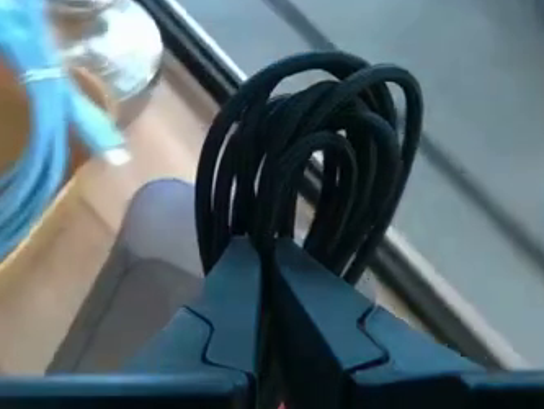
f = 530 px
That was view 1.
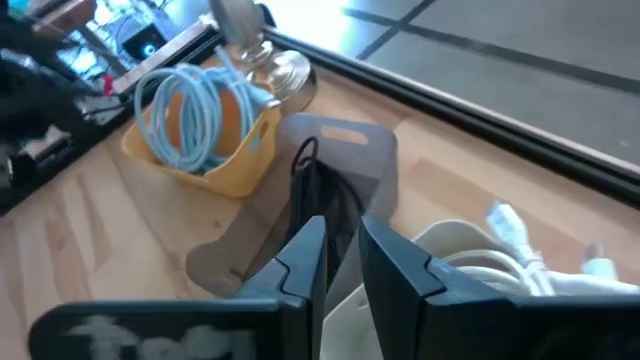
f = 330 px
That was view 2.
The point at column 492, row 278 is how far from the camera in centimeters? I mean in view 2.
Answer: 22.1 centimetres.
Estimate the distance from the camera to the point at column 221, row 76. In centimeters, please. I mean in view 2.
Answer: The point at column 221, row 76 sits about 38.9 centimetres away.
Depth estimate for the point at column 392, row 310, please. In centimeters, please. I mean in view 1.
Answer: The point at column 392, row 310 sits about 38.3 centimetres away.
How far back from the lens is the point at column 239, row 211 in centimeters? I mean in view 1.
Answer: Approximately 11.1 centimetres.
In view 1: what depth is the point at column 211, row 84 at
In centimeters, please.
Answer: It's about 41.3 centimetres away.
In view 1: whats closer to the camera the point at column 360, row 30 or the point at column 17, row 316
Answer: Going with the point at column 17, row 316.
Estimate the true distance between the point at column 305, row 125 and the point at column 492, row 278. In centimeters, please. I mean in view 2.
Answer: Just about 23.0 centimetres.
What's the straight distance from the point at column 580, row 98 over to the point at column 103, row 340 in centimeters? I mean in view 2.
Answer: It comes to 176.3 centimetres.
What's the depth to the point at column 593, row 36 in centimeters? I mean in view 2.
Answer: Roughly 150.1 centimetres from the viewpoint.
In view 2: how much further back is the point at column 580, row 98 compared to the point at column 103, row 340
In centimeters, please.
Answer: 131.5 centimetres more distance.
